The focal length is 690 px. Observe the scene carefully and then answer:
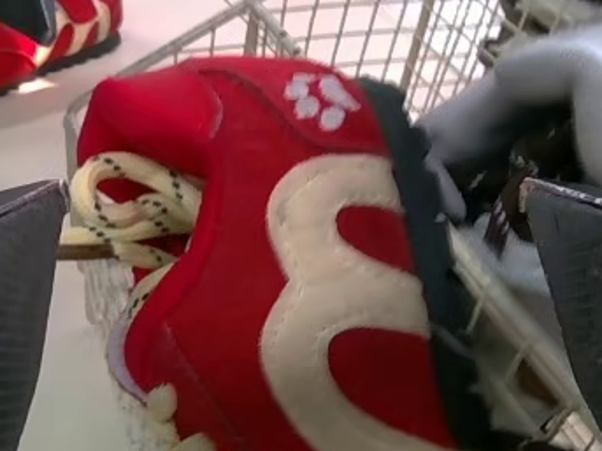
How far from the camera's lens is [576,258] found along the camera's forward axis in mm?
93

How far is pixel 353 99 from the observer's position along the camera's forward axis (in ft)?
0.48

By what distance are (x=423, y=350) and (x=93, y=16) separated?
38.6 centimetres

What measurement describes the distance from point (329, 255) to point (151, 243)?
1.53 inches

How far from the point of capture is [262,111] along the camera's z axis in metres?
0.14

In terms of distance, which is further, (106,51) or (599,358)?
(106,51)

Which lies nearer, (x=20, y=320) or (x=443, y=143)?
(x=20, y=320)

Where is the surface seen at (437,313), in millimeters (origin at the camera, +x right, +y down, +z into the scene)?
(24, 15, 126)

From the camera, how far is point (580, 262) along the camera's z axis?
0.09m

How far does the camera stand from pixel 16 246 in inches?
3.19

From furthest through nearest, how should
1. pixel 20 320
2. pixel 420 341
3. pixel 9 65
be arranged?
pixel 9 65 > pixel 420 341 > pixel 20 320

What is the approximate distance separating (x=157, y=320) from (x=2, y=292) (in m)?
0.06

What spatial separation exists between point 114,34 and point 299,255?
15.75 inches

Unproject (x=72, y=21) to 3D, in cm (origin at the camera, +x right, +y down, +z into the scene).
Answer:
(-14.8, -13.2, 42.1)

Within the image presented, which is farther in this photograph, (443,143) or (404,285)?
(443,143)

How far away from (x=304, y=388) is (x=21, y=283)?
0.05 metres

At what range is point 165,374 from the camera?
0.433 feet

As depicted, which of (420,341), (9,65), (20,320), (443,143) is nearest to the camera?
(20,320)

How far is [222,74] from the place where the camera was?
143 mm

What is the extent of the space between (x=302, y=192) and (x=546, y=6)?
133 mm

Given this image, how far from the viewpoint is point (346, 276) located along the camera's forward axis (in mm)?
125

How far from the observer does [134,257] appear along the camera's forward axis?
0.14m

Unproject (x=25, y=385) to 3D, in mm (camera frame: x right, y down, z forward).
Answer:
(-34, 20, 83)
